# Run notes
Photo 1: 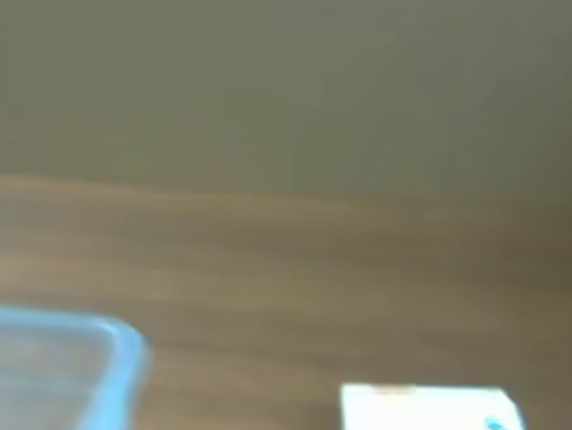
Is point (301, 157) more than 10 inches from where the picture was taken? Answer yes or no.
Yes
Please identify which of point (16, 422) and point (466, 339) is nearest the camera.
Of point (16, 422) and point (466, 339), the lower depth value goes to point (16, 422).
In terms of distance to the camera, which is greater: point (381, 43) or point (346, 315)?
Between point (346, 315) and point (381, 43), the one that lies farther from the camera is point (381, 43).
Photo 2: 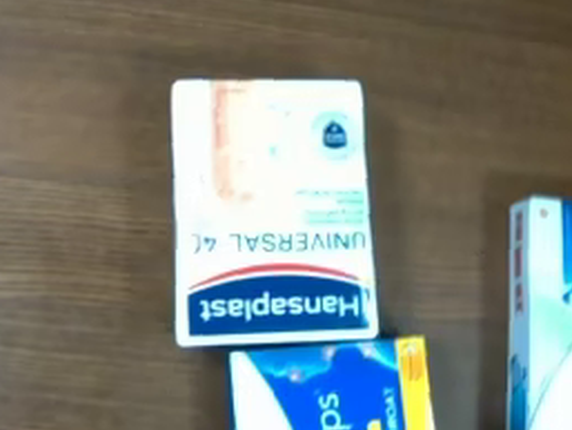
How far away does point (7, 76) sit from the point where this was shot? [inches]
In this image, the depth of point (7, 76) is roughly 12.6 inches.
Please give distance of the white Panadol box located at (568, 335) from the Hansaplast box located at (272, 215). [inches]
In the real scene, the white Panadol box located at (568, 335) and the Hansaplast box located at (272, 215) are separated by 5.5 inches, point to point.
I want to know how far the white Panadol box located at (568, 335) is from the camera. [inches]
The camera sees the white Panadol box located at (568, 335) at a depth of 12.6 inches.
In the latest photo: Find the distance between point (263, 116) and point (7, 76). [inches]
The distance separating point (263, 116) and point (7, 76) is roughly 4.7 inches.
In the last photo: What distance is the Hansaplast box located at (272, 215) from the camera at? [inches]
Looking through the camera, the Hansaplast box located at (272, 215) is about 11.5 inches away.
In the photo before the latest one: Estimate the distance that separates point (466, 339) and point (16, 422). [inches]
Going straight from point (466, 339) to point (16, 422) covers 10.8 inches.
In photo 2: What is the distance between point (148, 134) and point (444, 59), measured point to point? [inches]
Taking depth into account, point (148, 134) and point (444, 59) are 6.0 inches apart.
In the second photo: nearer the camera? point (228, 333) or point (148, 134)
Of point (228, 333) and point (148, 134), the lower depth value goes to point (228, 333).
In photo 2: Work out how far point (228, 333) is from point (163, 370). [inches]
In the real scene, point (228, 333) and point (163, 370) are separated by 1.8 inches, point to point.
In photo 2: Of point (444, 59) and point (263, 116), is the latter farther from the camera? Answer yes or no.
No
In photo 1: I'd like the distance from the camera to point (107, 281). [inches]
Relative to the camera, point (107, 281) sits at a depth of 20.2 inches.
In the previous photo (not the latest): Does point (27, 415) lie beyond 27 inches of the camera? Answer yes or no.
No
